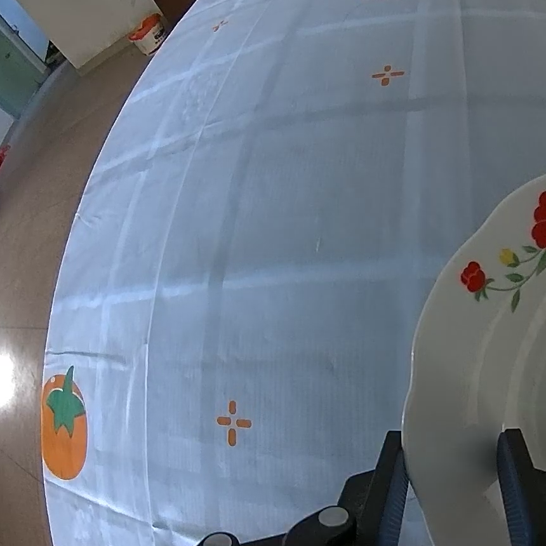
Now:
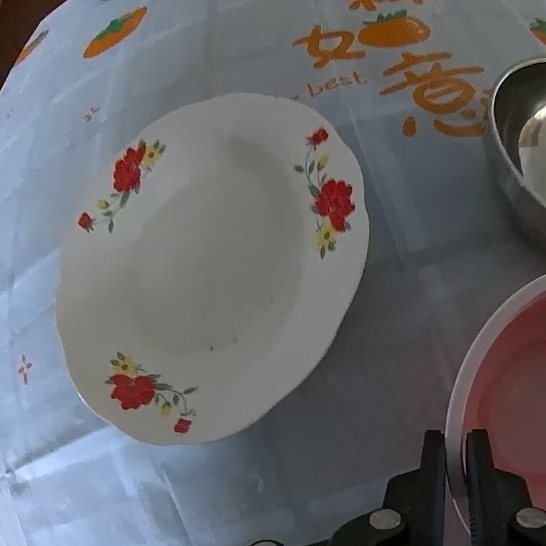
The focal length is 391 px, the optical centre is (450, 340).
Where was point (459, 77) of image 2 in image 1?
out of view
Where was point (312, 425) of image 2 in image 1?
out of view
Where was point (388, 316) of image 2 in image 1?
out of view
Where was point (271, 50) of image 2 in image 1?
out of view
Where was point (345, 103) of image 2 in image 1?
out of view
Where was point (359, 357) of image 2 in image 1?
out of view
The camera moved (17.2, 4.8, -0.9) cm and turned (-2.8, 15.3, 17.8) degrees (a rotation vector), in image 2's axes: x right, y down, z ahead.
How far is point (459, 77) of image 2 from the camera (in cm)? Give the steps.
In image 1: out of view, so can't triangulate
Depth: about 22.8 cm
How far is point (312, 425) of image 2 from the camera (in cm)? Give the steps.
In image 1: out of view, so can't triangulate
Depth: about 17.9 cm
